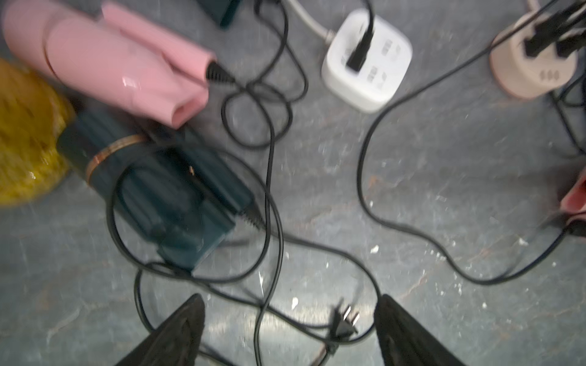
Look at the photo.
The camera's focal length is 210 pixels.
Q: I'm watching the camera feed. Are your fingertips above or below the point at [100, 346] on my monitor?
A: above
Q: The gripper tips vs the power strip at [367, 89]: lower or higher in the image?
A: lower
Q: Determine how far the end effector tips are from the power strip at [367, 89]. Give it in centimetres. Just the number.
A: 24.4
